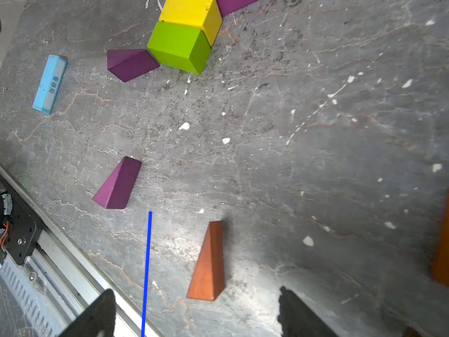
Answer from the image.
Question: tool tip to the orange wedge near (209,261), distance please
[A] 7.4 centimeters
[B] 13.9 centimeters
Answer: [A] 7.4 centimeters

